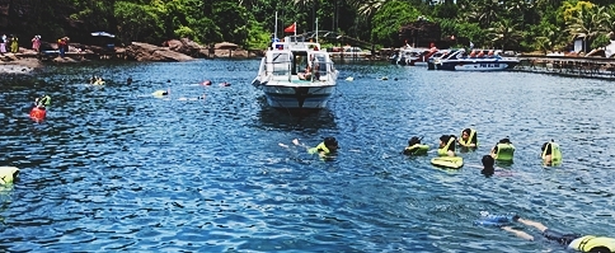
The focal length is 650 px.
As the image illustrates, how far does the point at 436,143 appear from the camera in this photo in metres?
28.6

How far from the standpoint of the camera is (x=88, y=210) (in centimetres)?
1646

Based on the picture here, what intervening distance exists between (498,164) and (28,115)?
24.6m

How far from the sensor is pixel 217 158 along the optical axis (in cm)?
2378

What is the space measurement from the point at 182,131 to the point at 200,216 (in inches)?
590

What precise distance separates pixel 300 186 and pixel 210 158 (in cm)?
544

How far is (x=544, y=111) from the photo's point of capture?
1670 inches

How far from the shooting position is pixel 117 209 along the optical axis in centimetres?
1668

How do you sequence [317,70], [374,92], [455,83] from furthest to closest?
[455,83], [374,92], [317,70]

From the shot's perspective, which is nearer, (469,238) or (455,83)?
(469,238)

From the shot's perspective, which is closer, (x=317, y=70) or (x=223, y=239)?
(x=223, y=239)

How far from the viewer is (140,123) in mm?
33122

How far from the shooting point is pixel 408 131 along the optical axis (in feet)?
105

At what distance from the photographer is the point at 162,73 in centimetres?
7641

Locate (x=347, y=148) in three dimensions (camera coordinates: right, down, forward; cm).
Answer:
(164, 89, 2673)

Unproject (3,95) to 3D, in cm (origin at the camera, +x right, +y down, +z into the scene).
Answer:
(-2014, -202, 4270)

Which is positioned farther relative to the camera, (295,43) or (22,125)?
(295,43)

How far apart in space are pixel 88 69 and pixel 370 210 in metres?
65.8

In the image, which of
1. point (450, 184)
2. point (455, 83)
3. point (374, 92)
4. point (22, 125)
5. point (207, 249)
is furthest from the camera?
point (455, 83)

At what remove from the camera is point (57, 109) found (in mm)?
37734

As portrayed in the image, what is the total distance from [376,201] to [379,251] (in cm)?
415

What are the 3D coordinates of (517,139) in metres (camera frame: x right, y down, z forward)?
(9.67, 0.58, 30.09)

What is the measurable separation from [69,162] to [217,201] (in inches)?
302
